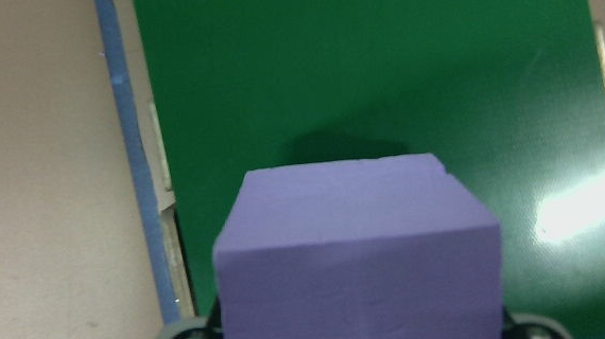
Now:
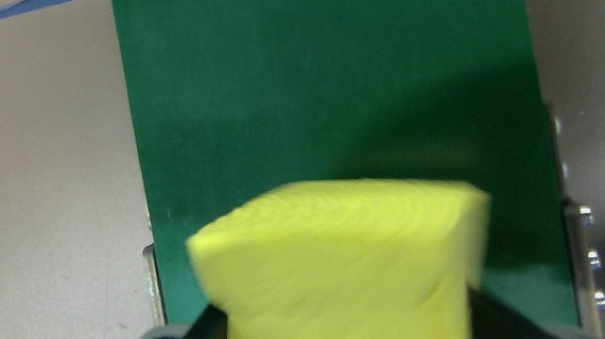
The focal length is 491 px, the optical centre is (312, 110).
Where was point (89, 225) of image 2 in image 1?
[45, 211]
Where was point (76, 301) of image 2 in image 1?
[30, 303]
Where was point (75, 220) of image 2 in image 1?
[26, 208]
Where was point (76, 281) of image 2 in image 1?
[29, 280]
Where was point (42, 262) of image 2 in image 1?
out of view
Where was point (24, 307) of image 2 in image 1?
out of view
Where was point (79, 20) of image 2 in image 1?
out of view
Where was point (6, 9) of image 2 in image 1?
out of view
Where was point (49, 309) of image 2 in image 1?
out of view
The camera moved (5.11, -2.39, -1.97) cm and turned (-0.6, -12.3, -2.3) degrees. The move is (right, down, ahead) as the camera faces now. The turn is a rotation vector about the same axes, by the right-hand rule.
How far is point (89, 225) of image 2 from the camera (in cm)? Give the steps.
In image 1: (45, 211)
Lens distortion: small
Corrected for the turn = (45, 211) rotated by (0.6, 12.3, 2.3) degrees = (166, 189)
Parallax in x = 166 − 89 = 77 px
Pixels from centre = 166 − 312 = -146 px
Depth = (focal length × move right − pixels from centre × move ahead) / parallax = (491 × 5.11 − (-146) × (-1.97)) / 77 = (2509.01 − 287.62) / 77 = 2221.39 / 77 = 28.8 cm
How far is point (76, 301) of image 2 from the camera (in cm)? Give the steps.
In image 1: (30, 303)
Lens distortion: small
Corrected for the turn = (30, 303) rotated by (0.6, 12.3, 2.3) degrees = (151, 271)
Parallax in x = 151 − 76 = 75 px
Pixels from centre = 151 − 312 = -161 px
Depth = (focal length × move right − pixels from centre × move ahead) / parallax = (491 × 5.11 − (-161) × (-1.97)) / 75 = (2509.01 − 317.17) / 75 = 2191.84 / 75 = 29.2 cm
